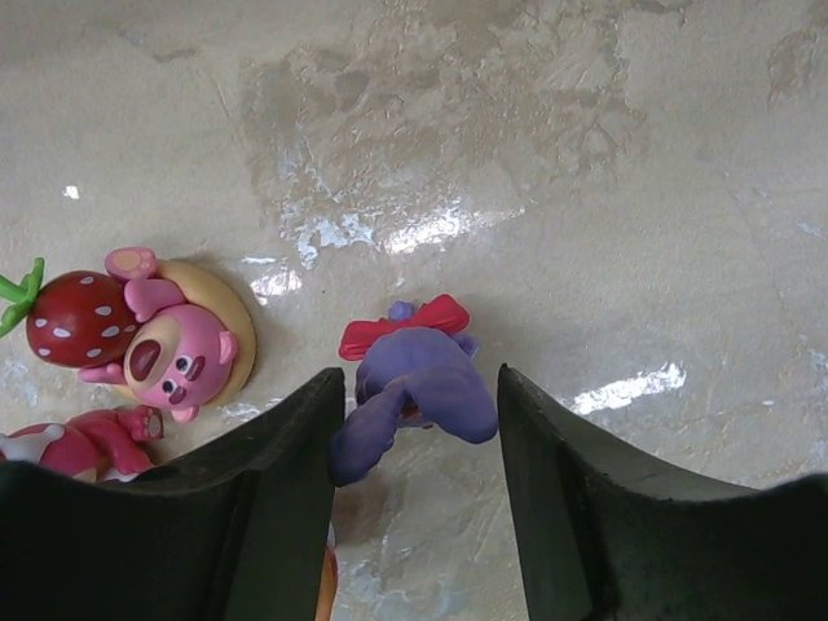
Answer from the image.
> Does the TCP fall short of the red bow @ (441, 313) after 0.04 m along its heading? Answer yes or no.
no
